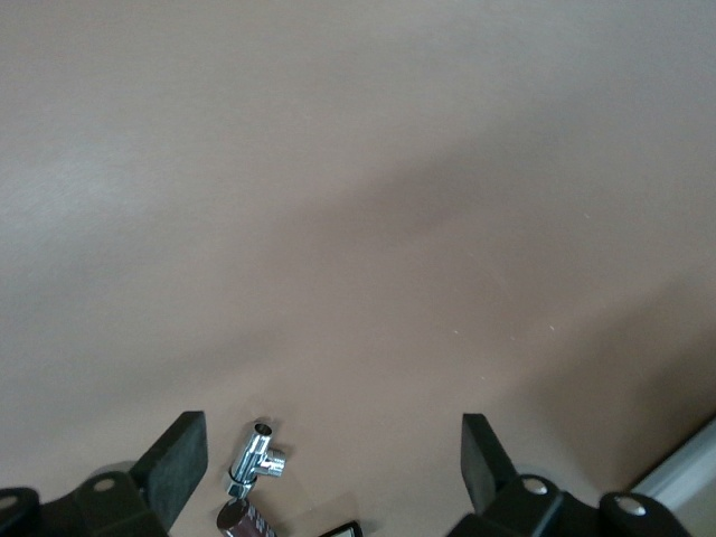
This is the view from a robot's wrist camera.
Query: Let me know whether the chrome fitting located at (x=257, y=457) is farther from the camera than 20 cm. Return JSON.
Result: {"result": true}
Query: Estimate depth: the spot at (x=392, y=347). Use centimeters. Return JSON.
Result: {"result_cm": 34.5}
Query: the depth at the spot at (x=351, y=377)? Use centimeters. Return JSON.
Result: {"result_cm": 34.8}
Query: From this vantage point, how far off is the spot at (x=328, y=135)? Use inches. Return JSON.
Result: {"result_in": 11.3}
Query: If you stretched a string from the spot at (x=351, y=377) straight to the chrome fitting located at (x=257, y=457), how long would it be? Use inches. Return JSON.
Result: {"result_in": 3.7}
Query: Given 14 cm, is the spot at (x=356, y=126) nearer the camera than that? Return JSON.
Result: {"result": false}
